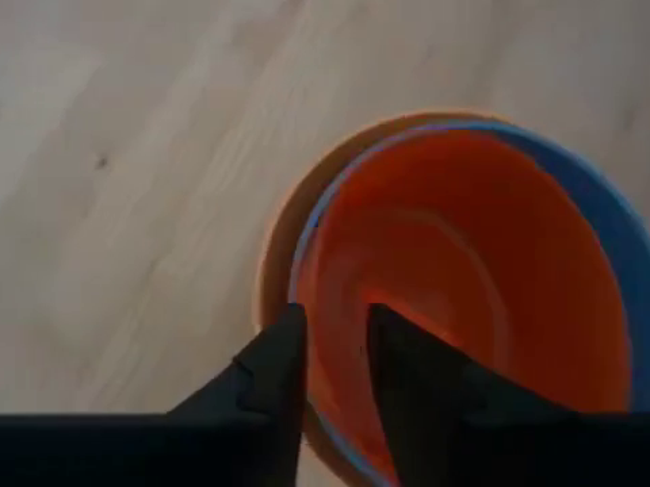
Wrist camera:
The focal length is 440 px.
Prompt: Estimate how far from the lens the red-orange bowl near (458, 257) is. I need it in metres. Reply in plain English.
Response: Roughly 0.224m.

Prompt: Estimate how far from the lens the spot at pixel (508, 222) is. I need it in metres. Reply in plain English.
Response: Roughly 0.207m.

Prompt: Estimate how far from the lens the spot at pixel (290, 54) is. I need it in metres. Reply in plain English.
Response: Roughly 0.266m.

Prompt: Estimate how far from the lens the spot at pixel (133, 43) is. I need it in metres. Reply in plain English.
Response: Roughly 0.255m.

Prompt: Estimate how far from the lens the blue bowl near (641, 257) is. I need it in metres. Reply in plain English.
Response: Roughly 0.187m.

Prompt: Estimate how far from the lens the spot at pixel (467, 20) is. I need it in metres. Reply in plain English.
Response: Roughly 0.287m.

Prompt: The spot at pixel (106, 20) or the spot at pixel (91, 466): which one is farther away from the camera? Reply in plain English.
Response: The spot at pixel (106, 20) is more distant.

